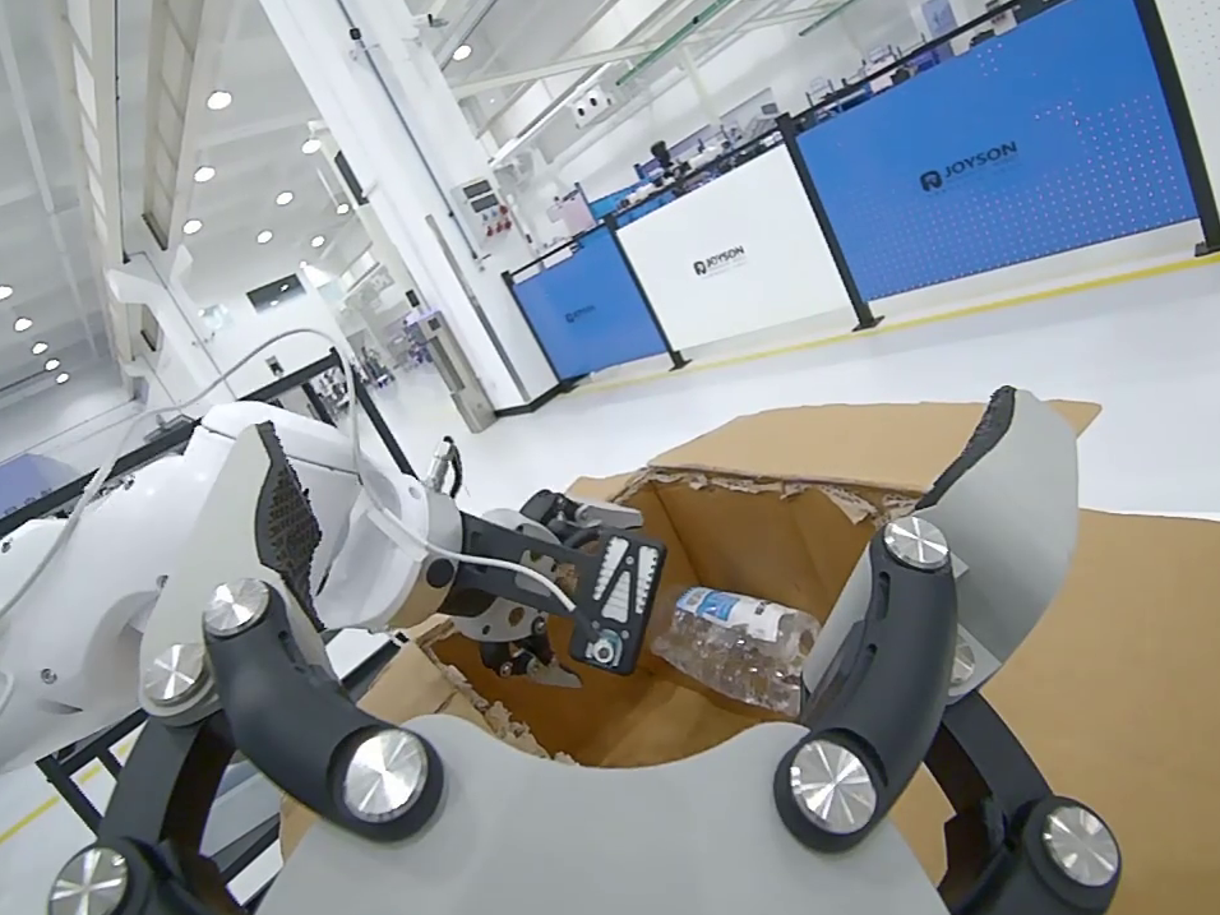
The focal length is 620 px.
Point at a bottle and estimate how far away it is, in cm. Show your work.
Position in the image: (748, 647)
Edge pixels: (720, 693), (752, 598)
Apparent size = sqrt((752 - 720)^2 + (693 - 598)^2) = 100 px
Actual size ≈ 6.7 cm
Depth = focal length * actual size / apparent size = 620 * 6.7 / 100 = 41.5 cm
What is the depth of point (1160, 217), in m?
2.260
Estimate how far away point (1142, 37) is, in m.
2.054
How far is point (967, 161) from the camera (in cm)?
262.5
